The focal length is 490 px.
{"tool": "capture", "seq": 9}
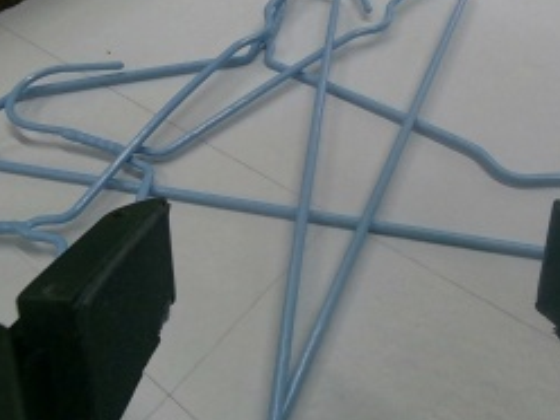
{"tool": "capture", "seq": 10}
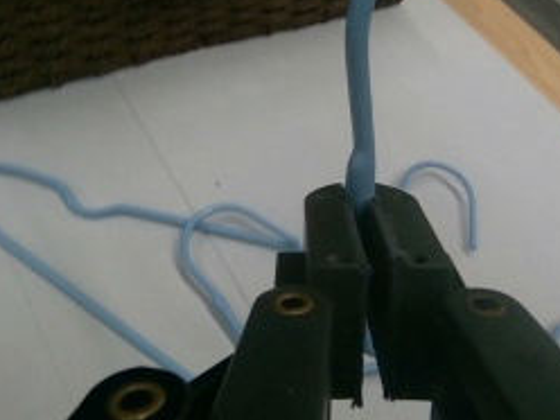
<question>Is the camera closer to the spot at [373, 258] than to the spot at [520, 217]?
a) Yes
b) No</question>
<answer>a</answer>
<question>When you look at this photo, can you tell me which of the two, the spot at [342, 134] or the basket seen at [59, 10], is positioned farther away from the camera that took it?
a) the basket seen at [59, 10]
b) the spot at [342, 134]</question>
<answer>b</answer>
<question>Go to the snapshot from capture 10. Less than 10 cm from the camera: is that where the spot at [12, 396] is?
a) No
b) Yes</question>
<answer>a</answer>
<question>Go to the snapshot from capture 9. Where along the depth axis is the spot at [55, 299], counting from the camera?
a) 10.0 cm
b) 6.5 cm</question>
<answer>b</answer>
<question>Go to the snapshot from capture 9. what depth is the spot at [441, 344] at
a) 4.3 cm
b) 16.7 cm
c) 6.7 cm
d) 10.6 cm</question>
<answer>b</answer>
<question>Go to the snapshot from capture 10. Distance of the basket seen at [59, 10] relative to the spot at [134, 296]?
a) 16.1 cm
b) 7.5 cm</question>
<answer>a</answer>
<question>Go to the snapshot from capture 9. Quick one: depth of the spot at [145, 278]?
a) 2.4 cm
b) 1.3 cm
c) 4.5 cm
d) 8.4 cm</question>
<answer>d</answer>
